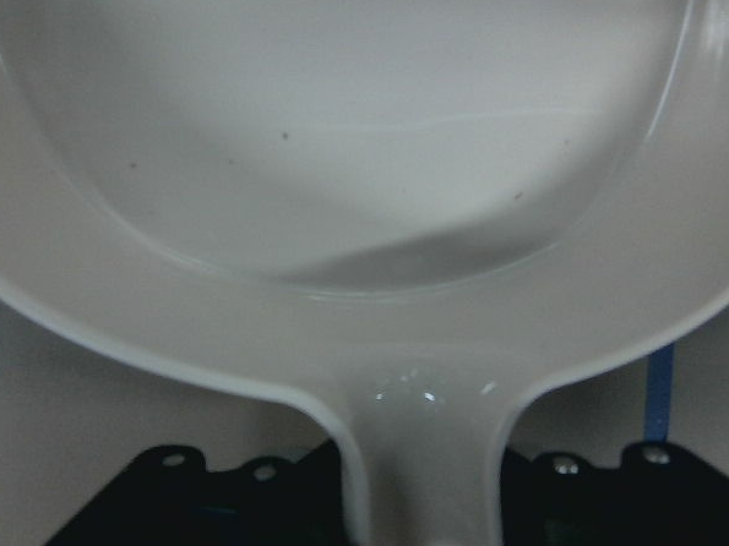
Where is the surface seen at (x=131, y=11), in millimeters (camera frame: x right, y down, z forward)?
(-65, -73, 161)

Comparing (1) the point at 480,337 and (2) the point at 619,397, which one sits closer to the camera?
(1) the point at 480,337

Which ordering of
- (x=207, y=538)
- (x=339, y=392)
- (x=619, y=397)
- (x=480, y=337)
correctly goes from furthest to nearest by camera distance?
(x=619, y=397) > (x=480, y=337) > (x=339, y=392) > (x=207, y=538)

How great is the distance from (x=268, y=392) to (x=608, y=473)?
0.233 feet

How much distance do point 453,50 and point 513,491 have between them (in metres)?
0.129

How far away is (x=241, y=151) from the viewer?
6.78 inches

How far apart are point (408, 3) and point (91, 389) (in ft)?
0.502

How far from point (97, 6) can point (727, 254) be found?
18.4 centimetres

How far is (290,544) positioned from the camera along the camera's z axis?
9.6cm

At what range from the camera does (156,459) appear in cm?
10.8

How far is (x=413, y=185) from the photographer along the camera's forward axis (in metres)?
0.182

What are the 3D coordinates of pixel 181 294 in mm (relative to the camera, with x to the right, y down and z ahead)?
(-51, 6, 160)

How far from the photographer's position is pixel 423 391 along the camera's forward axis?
0.428ft

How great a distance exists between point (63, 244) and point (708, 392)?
0.226m

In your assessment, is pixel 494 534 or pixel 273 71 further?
pixel 273 71

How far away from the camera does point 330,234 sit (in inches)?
7.08

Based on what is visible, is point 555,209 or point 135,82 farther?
point 555,209

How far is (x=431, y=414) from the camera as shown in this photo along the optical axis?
0.125m

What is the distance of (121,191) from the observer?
0.168 m

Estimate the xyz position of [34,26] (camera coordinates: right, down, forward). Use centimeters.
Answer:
(-9.1, -6.8, 15.8)

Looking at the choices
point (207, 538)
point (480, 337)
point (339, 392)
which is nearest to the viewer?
point (207, 538)

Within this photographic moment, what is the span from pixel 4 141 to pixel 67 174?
0.058 ft

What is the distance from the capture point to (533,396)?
13.1cm
